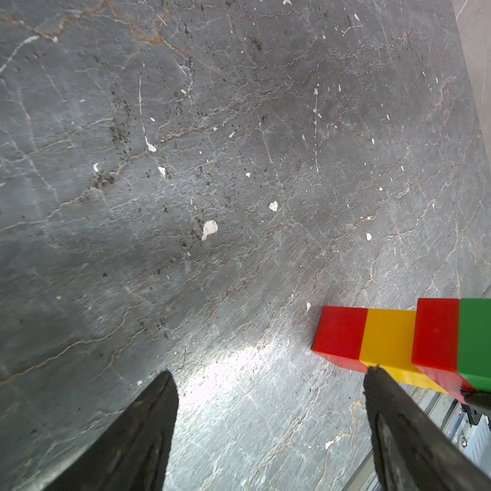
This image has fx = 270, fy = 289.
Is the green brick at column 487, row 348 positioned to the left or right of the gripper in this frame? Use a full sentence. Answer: The lateral correction needed for the green brick at column 487, row 348 is to the right.
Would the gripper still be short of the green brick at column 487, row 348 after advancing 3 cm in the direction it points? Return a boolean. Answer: False
